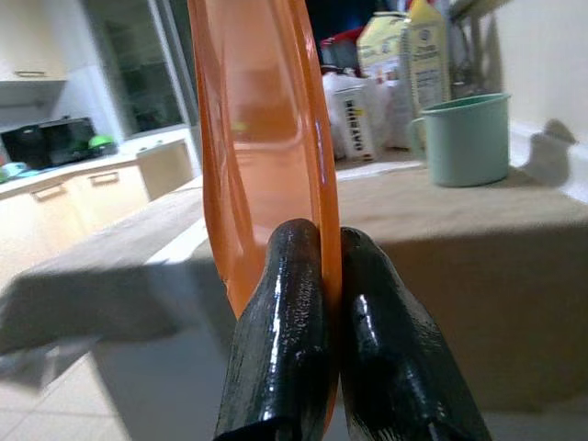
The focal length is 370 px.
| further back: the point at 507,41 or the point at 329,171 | the point at 507,41 |
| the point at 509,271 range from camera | 282 mm |
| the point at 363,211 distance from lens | 373 mm |
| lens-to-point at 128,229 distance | 499 mm |
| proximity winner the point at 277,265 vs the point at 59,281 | the point at 277,265 |
